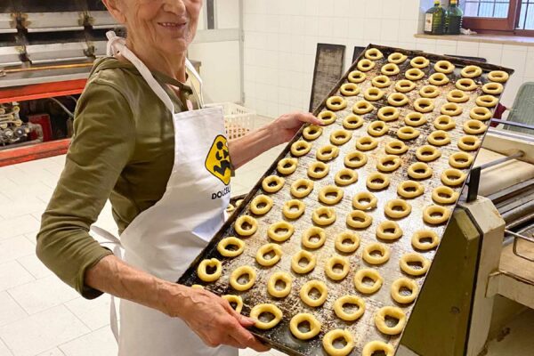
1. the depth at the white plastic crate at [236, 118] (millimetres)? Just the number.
3347
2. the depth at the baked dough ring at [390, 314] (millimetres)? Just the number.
1257
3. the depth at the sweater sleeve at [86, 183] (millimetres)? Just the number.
1197
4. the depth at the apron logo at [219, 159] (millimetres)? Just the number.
1476
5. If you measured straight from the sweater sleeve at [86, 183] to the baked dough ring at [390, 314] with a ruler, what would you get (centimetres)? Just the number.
52.7
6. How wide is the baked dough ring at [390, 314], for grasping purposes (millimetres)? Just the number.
50
